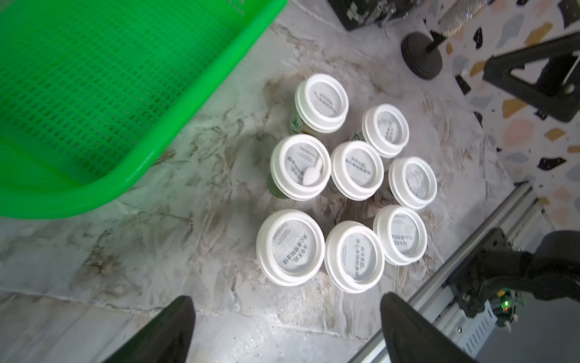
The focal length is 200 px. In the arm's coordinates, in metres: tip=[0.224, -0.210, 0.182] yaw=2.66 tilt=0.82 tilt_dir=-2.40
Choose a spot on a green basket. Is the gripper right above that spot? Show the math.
Green basket: at (111, 70)
Where the gripper would land: (238, 272)
Offset right in the image ≈ -0.167 m
Offset up in the image ≈ 0.222 m
Image right, in the arm's axes = (cos(yaw), sin(yaw)) = (cos(2.66), sin(2.66)) = (-0.886, 0.463)
Image up, in the arm's axes = (-sin(yaw), cos(yaw)) = (-0.463, -0.886)
Move = offset right × image right + offset up × image up = -0.167 × (-0.886, 0.463) + 0.222 × (-0.463, -0.886) = (0.045, -0.274) m
Target = tip + move = (0.224, -0.210) + (0.045, -0.274) = (0.269, -0.484) m
Length of the move = √(0.045² + (-0.274)²) = 0.278 m
Lined up (within 0.02 m)? 0.278 ≥ 0.02, so no
